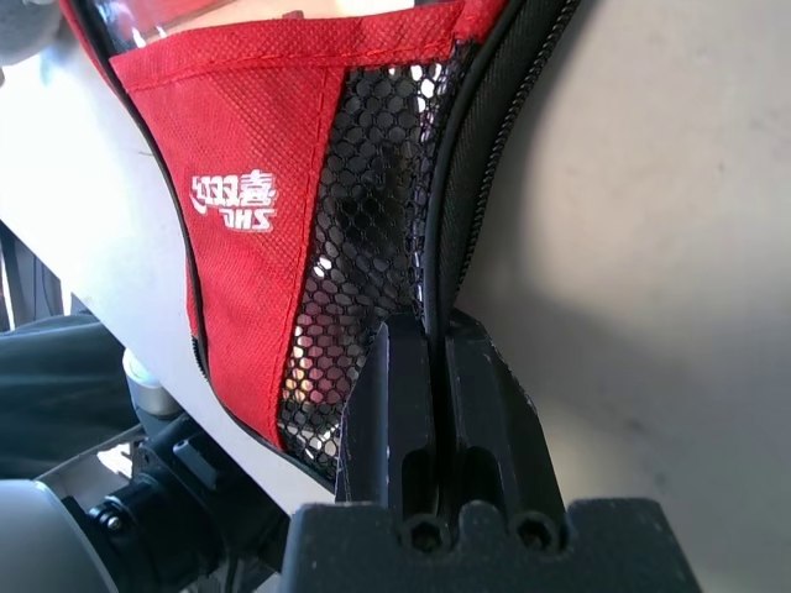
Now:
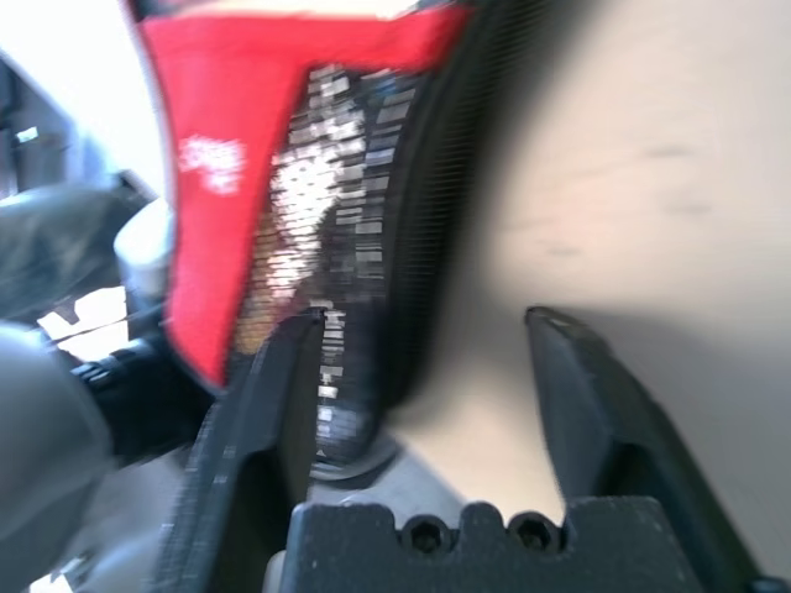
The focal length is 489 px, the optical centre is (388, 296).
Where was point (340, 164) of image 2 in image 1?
moved
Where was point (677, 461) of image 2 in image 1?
on the gripper
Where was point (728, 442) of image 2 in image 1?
out of view
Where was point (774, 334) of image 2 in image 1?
out of view
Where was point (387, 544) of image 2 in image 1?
on the gripper
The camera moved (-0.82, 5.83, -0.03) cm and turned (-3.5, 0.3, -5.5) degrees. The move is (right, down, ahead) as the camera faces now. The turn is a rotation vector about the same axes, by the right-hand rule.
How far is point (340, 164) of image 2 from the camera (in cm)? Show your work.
Match in image 1: it moved, so can't triangulate
Estimated depth ≈ 12.8 cm
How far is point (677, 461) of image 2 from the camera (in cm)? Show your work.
Match in image 1: it moves with the camera, so can't triangulate
Estimated depth ≈ 7.8 cm
